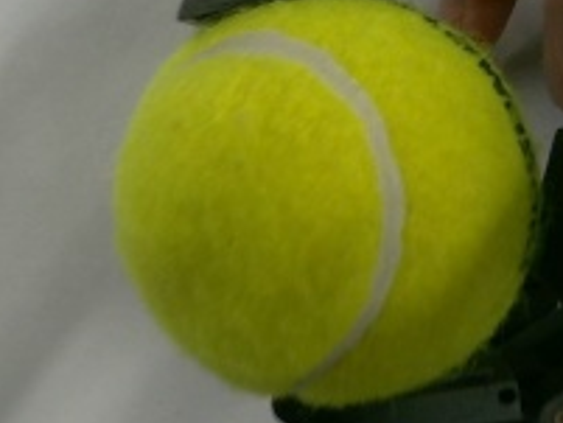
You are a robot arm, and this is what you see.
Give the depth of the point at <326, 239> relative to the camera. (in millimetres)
83 mm.
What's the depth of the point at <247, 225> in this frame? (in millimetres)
85 mm.
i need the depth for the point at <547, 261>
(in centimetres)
10.8 cm.
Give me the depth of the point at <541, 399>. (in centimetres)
11.5 cm.
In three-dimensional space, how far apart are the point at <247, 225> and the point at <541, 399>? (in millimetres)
67 mm.
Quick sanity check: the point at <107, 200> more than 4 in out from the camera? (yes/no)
Yes.
